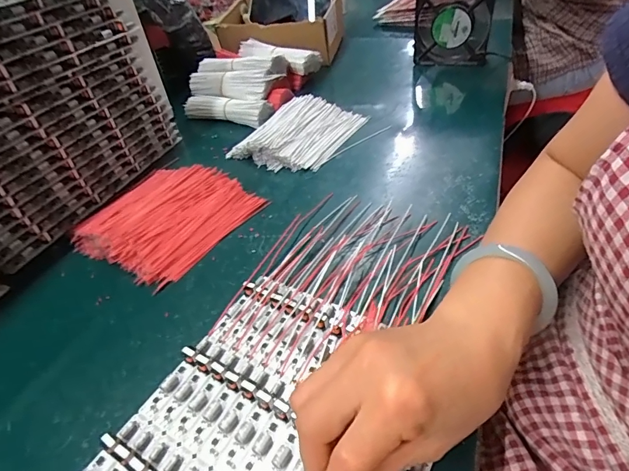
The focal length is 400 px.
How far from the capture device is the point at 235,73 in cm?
63.4

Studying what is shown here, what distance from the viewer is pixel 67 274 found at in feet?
1.321

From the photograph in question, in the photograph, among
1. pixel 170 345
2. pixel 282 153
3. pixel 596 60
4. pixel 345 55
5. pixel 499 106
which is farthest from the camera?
pixel 596 60

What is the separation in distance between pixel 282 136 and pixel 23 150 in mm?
285

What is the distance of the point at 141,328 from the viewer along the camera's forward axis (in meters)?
0.345

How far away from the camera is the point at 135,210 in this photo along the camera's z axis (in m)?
0.432

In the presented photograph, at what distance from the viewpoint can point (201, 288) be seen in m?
0.374

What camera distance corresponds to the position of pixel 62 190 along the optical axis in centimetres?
44.1

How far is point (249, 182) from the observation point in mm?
504

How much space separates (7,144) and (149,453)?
0.319 metres

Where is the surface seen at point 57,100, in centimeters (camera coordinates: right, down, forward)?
(-26.9, -14.1, 41.6)

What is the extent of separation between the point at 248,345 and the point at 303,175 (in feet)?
0.820

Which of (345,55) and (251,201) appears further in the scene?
(345,55)

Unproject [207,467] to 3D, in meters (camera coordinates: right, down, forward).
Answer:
(-0.069, 0.149, 0.255)

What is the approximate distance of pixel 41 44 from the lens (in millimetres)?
378

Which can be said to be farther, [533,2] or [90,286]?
[533,2]

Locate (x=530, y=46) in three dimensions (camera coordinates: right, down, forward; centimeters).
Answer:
(56.4, -49.4, 103.7)

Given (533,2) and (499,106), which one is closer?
(499,106)

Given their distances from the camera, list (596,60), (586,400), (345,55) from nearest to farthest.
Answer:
(586,400) < (345,55) < (596,60)

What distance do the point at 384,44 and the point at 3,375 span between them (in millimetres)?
827

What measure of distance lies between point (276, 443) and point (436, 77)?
65.1cm

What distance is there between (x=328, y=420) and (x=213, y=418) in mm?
113

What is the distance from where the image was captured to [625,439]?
0.257 metres
